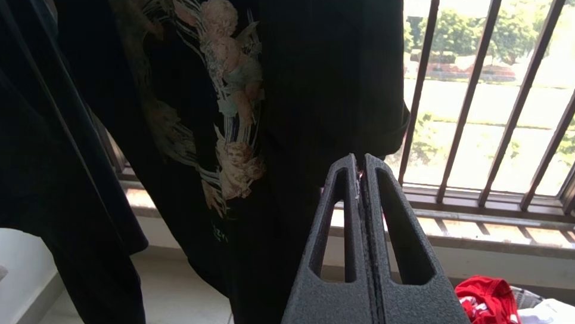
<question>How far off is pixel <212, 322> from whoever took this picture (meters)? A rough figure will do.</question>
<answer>about 1.20 meters</answer>
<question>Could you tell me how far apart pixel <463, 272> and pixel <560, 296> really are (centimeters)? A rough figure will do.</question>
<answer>about 34 centimeters</answer>
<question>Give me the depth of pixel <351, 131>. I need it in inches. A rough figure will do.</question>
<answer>about 12 inches</answer>
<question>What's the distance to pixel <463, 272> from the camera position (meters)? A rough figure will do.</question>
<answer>about 1.16 meters</answer>
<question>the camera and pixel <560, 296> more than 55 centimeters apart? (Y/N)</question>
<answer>Y</answer>
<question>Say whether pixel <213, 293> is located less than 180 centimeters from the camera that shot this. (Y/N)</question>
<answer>Y</answer>
